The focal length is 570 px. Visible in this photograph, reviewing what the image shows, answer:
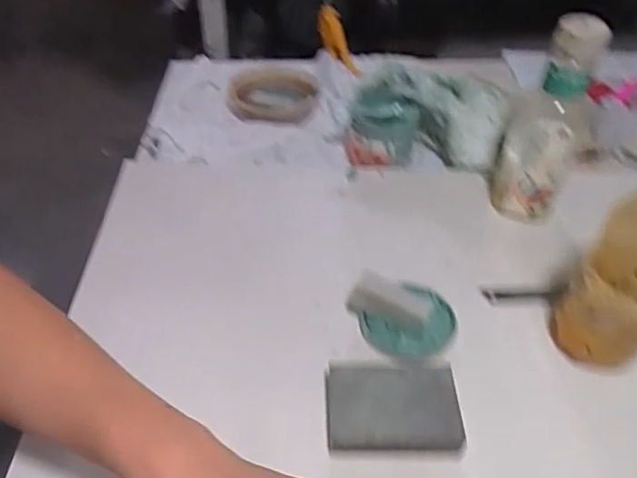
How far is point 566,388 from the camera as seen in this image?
1.677 ft

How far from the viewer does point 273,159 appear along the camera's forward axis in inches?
29.26

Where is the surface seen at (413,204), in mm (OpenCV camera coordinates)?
(106, -39, 659)

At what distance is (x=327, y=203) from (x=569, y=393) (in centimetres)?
32.2

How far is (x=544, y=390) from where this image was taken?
1.681 feet

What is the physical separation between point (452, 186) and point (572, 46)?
0.200 m

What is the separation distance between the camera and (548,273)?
22.74 inches

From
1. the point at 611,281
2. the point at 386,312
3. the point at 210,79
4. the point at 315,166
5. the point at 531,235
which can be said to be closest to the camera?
the point at 611,281

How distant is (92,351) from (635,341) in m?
0.402

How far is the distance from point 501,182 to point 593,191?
0.349 ft

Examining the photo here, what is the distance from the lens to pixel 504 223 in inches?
25.62

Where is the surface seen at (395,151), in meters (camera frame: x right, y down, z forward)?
(0.091, -0.105, 0.701)

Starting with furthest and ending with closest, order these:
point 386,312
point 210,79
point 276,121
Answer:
1. point 210,79
2. point 276,121
3. point 386,312

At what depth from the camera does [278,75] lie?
885 mm

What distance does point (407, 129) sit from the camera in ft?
2.248

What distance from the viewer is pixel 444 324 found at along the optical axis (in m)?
0.525

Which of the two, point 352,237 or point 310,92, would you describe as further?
point 310,92

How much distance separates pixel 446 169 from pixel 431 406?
34.4cm

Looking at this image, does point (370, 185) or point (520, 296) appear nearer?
point (520, 296)

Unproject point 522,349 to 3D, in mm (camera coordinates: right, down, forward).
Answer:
(178, 97, 518)

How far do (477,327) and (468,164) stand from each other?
249mm

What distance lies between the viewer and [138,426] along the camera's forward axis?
0.314 m

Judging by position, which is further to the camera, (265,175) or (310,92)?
(310,92)
